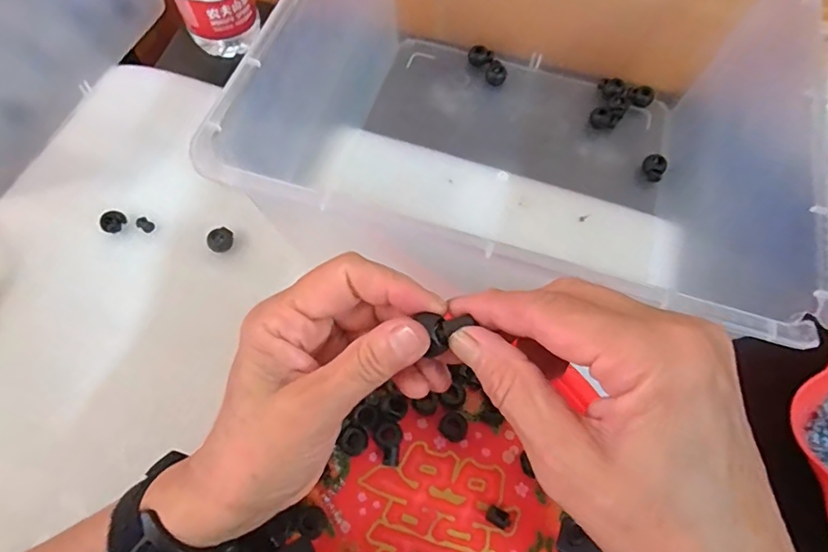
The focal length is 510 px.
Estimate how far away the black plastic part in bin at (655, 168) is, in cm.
41.7
